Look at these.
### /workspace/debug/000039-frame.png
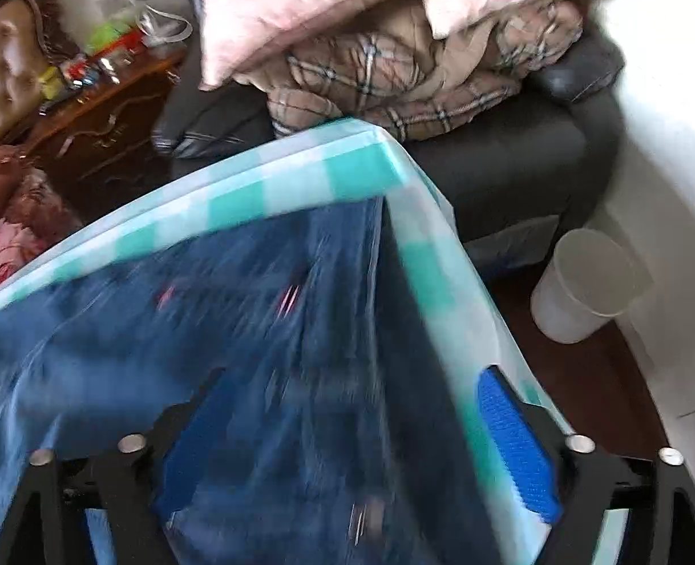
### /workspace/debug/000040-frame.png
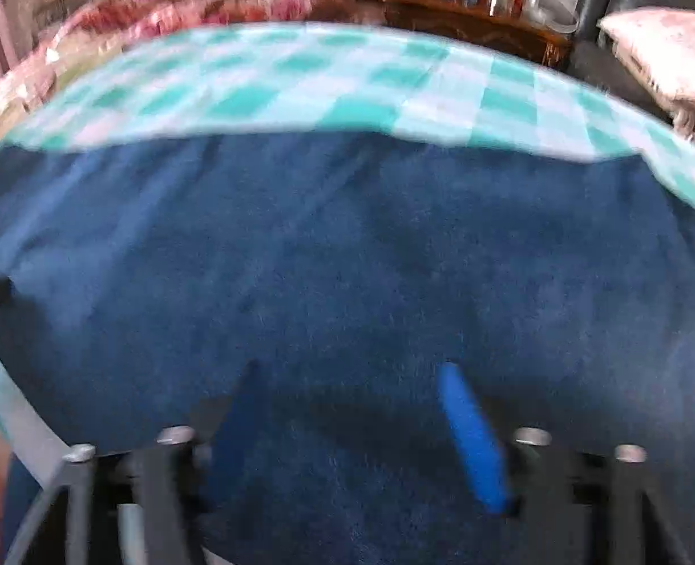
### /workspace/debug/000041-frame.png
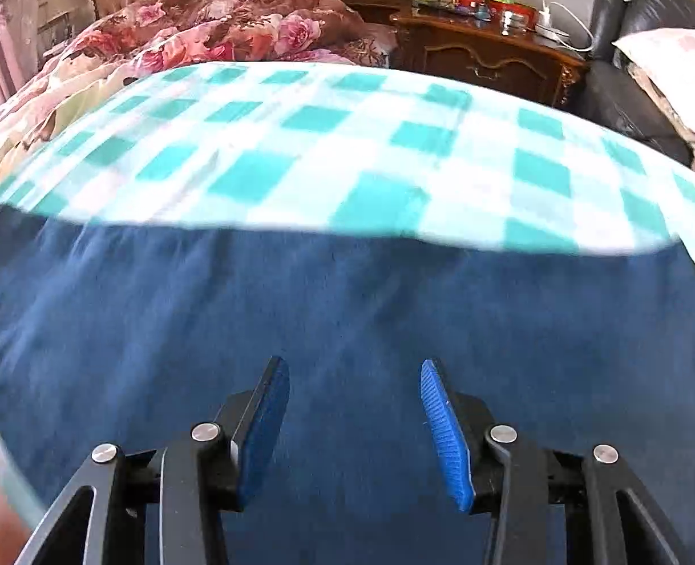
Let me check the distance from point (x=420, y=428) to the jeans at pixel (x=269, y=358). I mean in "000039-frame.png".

about 3.7 in

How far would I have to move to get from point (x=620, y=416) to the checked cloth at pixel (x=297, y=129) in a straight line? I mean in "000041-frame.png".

about 13.3 in

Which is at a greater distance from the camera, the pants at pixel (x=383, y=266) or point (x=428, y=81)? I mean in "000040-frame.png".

point (x=428, y=81)

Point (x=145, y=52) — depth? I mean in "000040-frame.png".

about 17.4 in

